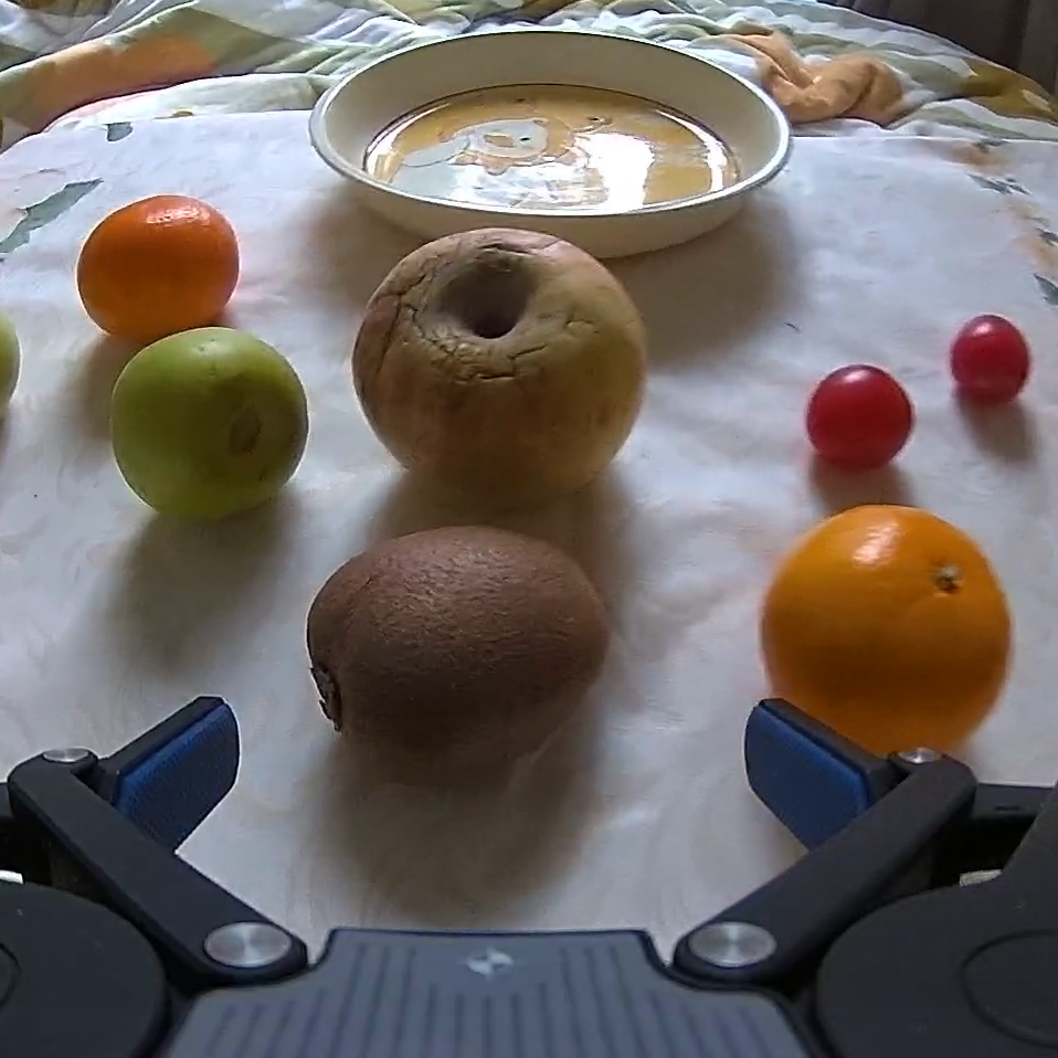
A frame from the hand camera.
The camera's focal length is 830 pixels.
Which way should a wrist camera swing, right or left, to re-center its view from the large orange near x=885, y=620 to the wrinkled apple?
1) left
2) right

1

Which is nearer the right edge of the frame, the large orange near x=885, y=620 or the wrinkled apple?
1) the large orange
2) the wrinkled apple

1

